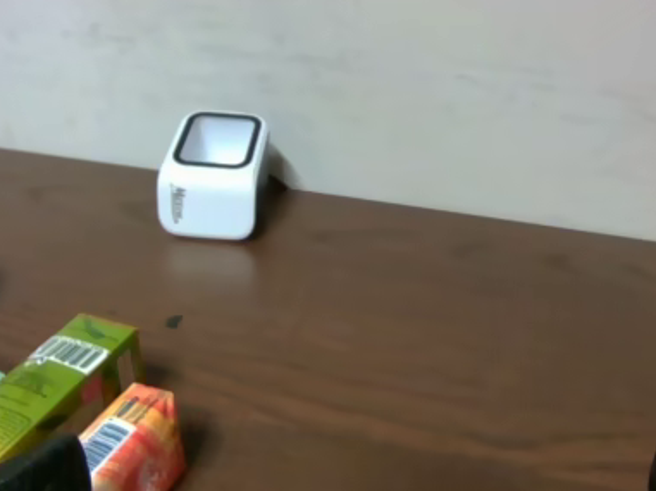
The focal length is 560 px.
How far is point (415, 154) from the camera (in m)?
0.582
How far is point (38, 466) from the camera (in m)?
0.080
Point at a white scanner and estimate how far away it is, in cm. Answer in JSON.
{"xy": [212, 178], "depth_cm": 48.4}
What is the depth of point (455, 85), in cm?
54.3
